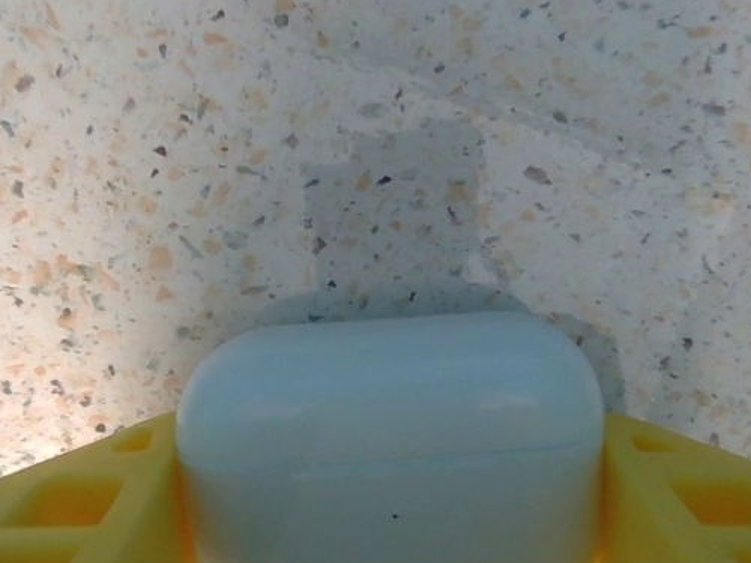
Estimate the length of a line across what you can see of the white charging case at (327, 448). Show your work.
Physical span ≈ 5.5 cm
Opposite edges: (177, 448), (600, 448)
Apparent span = 600 - 177 = 423 px
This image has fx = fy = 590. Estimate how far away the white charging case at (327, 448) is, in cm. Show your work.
Depth = focal length × physical span / apparent span = 590 × 5.5 / 423 = 7.7 cm
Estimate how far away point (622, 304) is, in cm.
9.8
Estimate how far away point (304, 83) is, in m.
0.096
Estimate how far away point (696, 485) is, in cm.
6.9
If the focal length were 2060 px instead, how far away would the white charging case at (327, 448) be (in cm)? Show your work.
Depth = focal length × physical span / apparent span = 2060 × 5.5 / 423 = 26.8 cm
